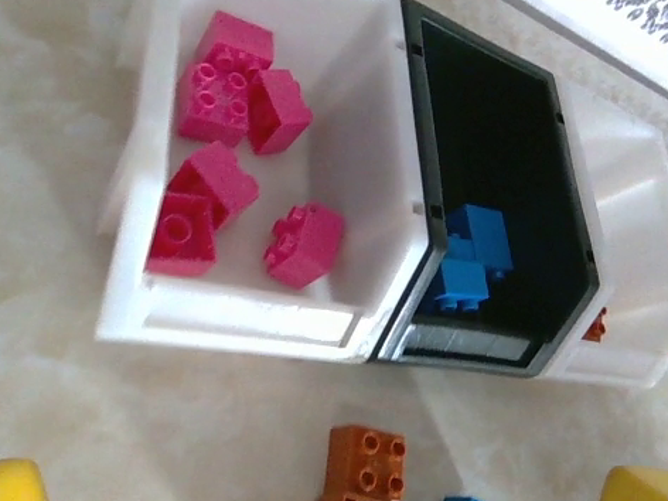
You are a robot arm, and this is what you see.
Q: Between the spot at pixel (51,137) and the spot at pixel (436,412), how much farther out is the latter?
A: 0.063 m
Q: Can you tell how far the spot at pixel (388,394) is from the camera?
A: 0.295 m
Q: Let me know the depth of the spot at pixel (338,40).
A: 0.303 m
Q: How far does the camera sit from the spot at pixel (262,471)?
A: 0.242 m
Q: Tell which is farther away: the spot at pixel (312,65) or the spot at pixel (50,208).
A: the spot at pixel (312,65)
